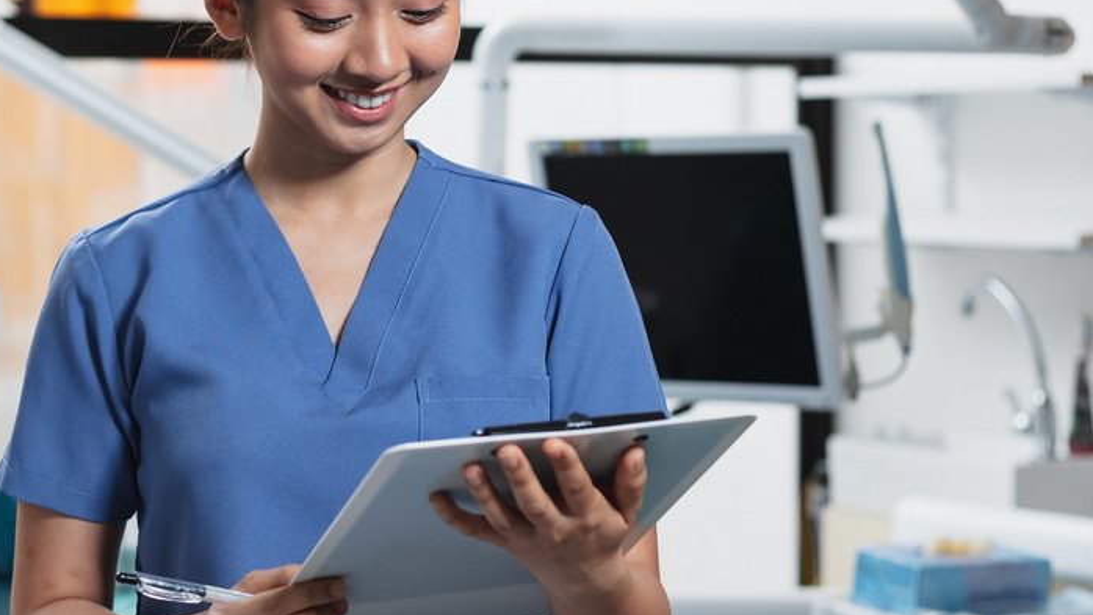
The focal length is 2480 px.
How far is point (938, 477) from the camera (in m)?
3.420
